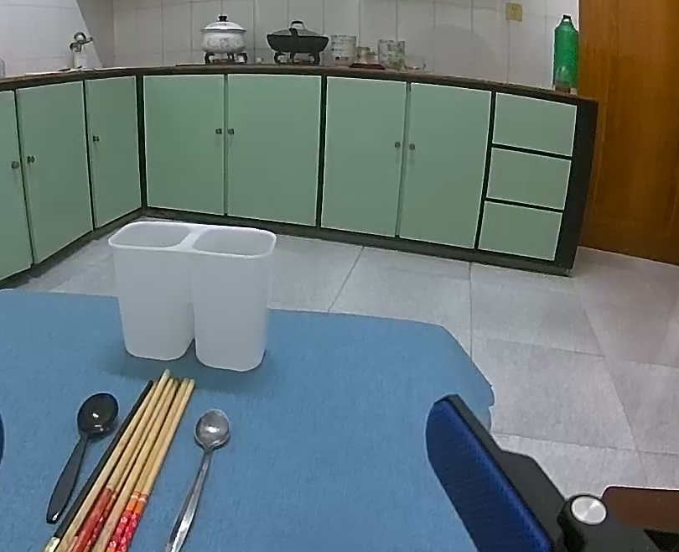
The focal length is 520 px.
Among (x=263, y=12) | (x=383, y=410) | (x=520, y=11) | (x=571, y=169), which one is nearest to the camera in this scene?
(x=383, y=410)

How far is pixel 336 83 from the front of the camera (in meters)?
2.098

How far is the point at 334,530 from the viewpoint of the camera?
319 millimetres

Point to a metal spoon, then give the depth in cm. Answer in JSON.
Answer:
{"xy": [199, 482], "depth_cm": 33.9}

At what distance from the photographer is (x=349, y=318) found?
23.68 inches

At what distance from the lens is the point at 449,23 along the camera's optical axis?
236.5 centimetres

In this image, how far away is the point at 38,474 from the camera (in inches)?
12.39

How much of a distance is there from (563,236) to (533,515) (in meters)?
2.271

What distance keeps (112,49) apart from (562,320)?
285.7 cm

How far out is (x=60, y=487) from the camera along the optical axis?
1.001 ft

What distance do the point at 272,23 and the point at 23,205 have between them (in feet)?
5.444

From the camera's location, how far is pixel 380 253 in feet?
7.484

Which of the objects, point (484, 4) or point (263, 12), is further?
point (263, 12)

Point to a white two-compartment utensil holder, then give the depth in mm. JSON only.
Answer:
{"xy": [190, 294], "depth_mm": 458}

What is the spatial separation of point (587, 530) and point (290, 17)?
2828mm

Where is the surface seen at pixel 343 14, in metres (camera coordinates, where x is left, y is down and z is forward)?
(-0.078, -1.349, 2.449)

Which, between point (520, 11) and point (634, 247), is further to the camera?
point (634, 247)

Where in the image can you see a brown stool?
(649, 505)

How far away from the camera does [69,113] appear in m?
1.796

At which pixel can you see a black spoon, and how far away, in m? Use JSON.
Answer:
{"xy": [81, 453], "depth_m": 0.339}

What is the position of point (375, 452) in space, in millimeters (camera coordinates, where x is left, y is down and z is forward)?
(-33, 140, 397)
